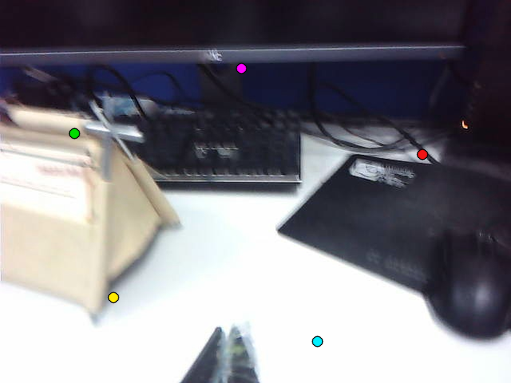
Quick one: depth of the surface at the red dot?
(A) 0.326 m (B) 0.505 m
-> B
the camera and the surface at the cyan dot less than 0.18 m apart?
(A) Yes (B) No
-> B
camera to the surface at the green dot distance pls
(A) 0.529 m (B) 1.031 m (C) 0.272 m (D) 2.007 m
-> C
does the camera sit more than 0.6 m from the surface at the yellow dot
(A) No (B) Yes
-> A
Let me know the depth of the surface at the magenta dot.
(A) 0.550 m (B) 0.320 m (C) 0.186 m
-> A
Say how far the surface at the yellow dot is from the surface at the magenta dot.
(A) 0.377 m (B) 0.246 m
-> A
